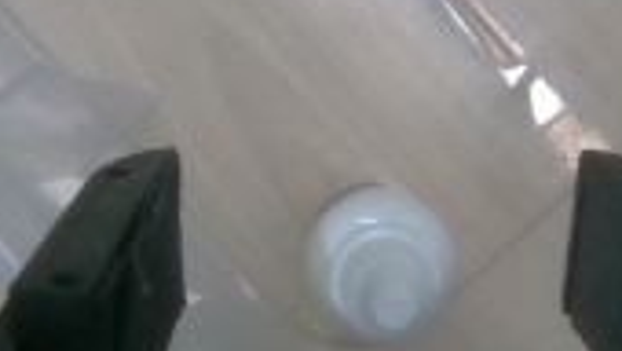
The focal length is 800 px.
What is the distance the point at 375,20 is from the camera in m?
0.211

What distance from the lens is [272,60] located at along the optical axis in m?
0.212

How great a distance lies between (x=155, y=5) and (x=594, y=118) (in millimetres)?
121

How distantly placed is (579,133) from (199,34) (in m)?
0.105

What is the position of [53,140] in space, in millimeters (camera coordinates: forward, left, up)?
(214, 70, 9)

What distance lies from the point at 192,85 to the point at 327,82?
0.036m

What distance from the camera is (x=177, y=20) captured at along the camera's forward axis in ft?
0.694

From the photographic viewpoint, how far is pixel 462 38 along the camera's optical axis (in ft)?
0.692

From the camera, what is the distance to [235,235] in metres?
0.215

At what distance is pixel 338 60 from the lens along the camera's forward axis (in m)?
0.212

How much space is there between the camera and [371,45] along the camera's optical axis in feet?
0.694

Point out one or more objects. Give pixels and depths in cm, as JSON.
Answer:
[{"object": "small white bottle", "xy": [378, 261], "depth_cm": 15.1}]

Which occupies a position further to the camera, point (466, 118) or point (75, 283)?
point (466, 118)

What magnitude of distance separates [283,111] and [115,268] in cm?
14.0

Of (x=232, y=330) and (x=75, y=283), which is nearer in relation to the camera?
(x=75, y=283)

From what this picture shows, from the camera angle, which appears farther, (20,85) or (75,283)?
(20,85)

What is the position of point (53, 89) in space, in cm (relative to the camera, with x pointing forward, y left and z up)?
(21.3, 7.0, 2.3)

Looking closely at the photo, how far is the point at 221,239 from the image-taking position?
216 mm
